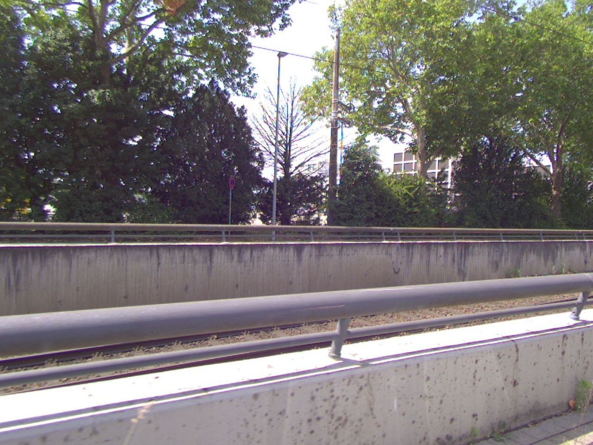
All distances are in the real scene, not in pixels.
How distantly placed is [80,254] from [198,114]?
13.4m

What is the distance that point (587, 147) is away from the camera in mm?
38340

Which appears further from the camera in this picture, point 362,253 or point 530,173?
point 530,173

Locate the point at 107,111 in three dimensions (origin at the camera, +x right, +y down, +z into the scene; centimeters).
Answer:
(-736, -416, 1786)

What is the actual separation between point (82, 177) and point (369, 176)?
1431 cm

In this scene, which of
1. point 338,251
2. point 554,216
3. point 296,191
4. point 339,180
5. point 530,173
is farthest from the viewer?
point 554,216

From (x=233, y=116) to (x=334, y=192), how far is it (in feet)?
24.1

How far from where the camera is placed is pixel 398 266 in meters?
13.1

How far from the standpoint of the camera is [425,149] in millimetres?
30052

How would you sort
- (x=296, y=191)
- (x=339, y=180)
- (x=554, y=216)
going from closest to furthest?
(x=296, y=191), (x=339, y=180), (x=554, y=216)

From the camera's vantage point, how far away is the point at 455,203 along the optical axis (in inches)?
1205

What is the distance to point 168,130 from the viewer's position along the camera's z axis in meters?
23.0

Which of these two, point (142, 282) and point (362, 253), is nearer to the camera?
point (142, 282)

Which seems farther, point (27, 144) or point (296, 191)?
point (296, 191)

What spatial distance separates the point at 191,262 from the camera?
9.98 metres

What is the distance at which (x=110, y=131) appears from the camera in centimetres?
1876

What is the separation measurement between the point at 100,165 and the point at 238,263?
11.0 metres

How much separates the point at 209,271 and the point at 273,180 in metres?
12.5

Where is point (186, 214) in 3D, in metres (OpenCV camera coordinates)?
(-4.99, -0.36, 20.77)

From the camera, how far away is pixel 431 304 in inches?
448

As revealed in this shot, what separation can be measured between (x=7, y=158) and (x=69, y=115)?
2.72m

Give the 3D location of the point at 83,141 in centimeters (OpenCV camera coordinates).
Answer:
(-885, -322, 1907)

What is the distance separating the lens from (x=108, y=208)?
19353 millimetres
